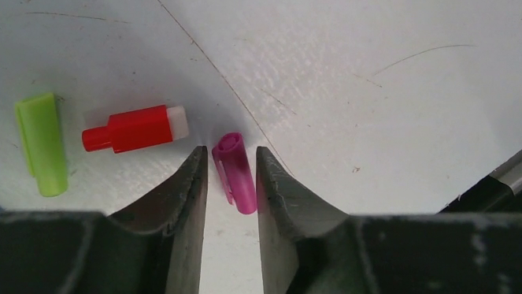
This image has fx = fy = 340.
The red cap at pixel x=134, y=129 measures 0.6 inches across.
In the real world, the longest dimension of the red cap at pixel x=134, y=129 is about 1.6 inches.
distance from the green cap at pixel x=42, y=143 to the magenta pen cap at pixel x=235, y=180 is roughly 3.1 inches
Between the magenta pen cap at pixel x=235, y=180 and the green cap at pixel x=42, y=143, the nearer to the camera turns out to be the green cap.
